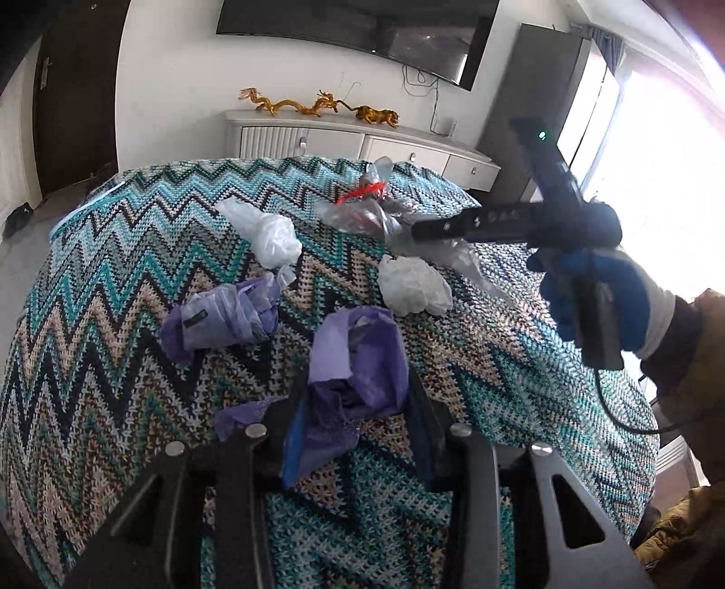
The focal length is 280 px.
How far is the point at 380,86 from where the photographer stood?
48.37 inches

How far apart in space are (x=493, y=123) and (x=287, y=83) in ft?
5.292

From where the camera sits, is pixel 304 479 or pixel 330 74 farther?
pixel 330 74

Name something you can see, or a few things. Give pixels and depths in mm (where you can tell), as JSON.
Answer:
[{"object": "zigzag tablecloth", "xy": [113, 290]}, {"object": "white wad", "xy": [415, 288], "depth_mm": 179}, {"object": "white TV cabinet", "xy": [363, 145], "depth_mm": 1226}, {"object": "crumpled purple plastic bag", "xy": [358, 363]}]

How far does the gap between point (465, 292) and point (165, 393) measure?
0.777ft

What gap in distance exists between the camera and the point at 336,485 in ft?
0.359

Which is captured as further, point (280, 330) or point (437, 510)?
point (280, 330)

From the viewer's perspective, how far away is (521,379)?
7.04 inches

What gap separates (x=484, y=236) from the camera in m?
0.182

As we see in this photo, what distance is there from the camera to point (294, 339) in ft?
0.525

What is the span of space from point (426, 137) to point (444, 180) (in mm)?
1279

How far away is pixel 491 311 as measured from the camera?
22.6 cm

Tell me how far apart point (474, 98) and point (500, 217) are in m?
2.133

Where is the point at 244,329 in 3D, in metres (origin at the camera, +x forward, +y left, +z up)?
(0.128, 0.056, -0.012)

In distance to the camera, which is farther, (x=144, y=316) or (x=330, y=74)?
(x=330, y=74)

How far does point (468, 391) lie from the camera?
162mm

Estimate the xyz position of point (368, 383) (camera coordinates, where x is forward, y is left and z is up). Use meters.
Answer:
(0.103, -0.004, -0.029)

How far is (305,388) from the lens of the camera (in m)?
0.099
